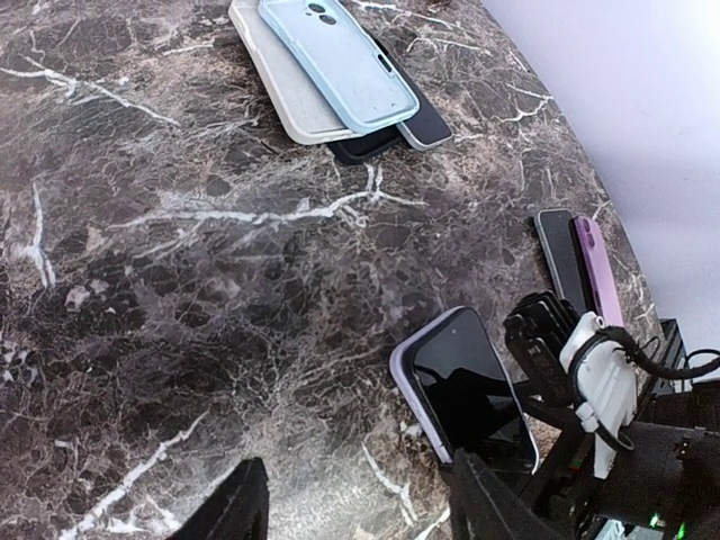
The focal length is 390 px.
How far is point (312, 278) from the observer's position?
24.3 centimetres

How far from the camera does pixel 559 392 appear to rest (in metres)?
0.160

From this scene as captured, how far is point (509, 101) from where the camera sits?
415 millimetres

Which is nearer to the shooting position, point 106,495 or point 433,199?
point 106,495

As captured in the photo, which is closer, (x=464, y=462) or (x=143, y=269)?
(x=464, y=462)

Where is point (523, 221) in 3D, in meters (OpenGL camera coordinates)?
(0.170, 0.050, -0.352)

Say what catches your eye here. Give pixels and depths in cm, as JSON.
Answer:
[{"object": "cream case", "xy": [277, 84], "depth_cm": 24.6}, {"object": "light blue phone case", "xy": [338, 62], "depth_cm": 26.8}]

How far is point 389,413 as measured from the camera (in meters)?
0.237

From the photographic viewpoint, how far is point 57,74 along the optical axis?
0.202m

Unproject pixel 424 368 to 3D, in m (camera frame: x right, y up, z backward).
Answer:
(0.047, -0.061, -0.235)

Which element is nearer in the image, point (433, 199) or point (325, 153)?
point (325, 153)

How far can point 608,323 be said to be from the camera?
1.160 ft

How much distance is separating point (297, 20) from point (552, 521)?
374mm

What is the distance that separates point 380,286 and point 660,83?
1.722 feet

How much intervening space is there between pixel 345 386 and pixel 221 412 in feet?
0.254

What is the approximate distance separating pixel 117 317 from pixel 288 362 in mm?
103

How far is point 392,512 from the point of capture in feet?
0.711

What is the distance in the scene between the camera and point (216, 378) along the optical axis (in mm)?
201
